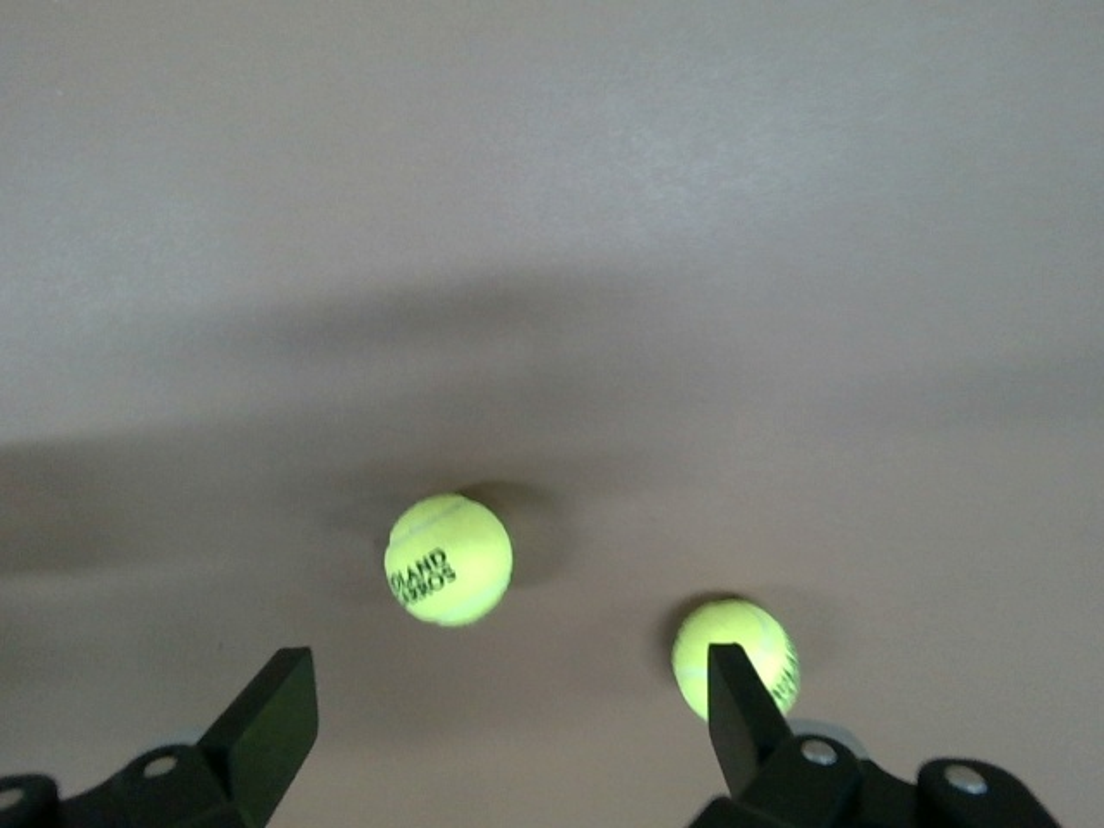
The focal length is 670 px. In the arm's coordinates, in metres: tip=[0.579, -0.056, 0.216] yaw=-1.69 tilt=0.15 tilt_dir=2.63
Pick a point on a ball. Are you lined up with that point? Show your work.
Ball: at (451, 552)
Going straight down, the gripper lands at: (554, 425)
Offset right in the image ~ -0.053 m
Offset up in the image ~ -0.057 m
Image right, in the arm's axes = (cos(yaw), sin(yaw)) = (cos(-1.69), sin(-1.69)) = (-0.119, -0.993)
Image up, in the arm's axes = (-sin(yaw), cos(yaw)) = (0.993, -0.119)
Move = offset right * image right + offset up * image up = -0.053 * (-0.119, -0.993) + (-0.057) * (0.993, -0.119) = (-0.050, 0.059) m
Goal = tip + move = (0.579, -0.056) + (-0.050, 0.059) = (0.529, 0.003) m
Distance to move = sqrt((-0.050)**2 + 0.059**2) = 0.077 m
Lined up (within 0.02 m)? 0.077 >= 0.02, so no
